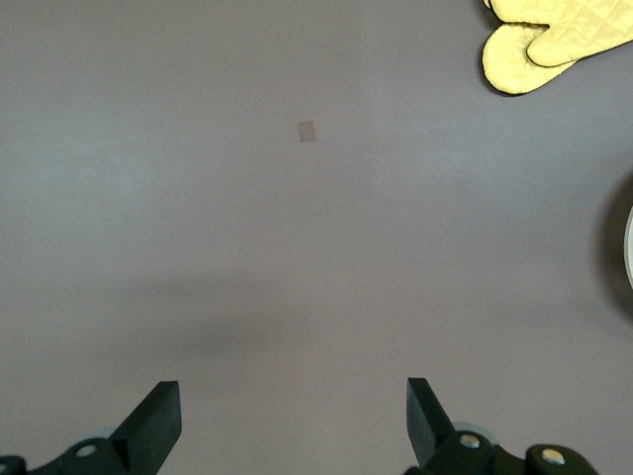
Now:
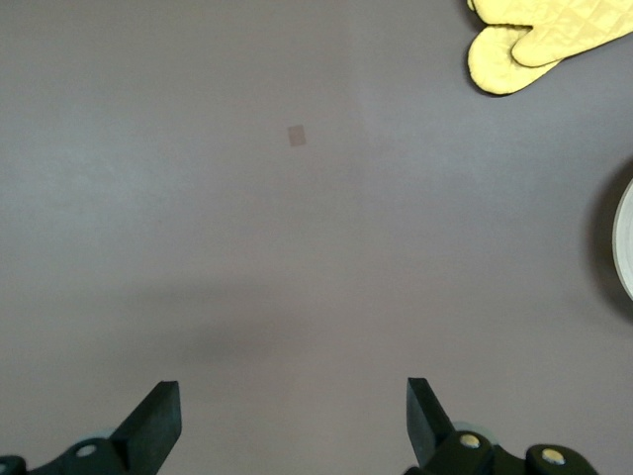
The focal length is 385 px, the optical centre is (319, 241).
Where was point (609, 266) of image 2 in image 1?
[619, 271]
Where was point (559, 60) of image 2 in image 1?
[575, 61]
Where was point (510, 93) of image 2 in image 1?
[524, 93]
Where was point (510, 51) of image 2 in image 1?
[526, 50]
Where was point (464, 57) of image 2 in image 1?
[478, 56]
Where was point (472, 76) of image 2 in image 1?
[486, 75]
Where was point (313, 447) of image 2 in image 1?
[315, 446]
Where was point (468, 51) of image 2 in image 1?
[482, 50]
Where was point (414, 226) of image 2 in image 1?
[423, 225]
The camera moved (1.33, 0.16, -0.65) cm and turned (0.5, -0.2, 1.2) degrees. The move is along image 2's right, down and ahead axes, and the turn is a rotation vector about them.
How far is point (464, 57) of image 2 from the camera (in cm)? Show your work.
Same point in image 1: (478, 56)
Lens distortion: small
Without the rotation = (478, 56) rotated by (-0.5, 0.2, -1.2) degrees = (475, 57)
Disparity in x = 475 − 464 = 11 px
Pixels from centre = 475 − 319 = 156 px
Depth = (focal length × move right − pixels from centre × move ahead) / disparity = (385 × 1.33 − 156 × (-0.65)) / 11 = (512.05 − (-101.4)) / 11 = 613.45 / 11 = 55.8 cm
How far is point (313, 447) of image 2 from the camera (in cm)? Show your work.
Same point in image 1: (315, 446)
Lens distortion: small
Without the rotation = (315, 446) rotated by (-0.5, 0.2, -1.2) degrees = (321, 450)
Disparity in x = 321 − 313 = 8 px, too small to triangulate
Depth ≈ 62.0 cm
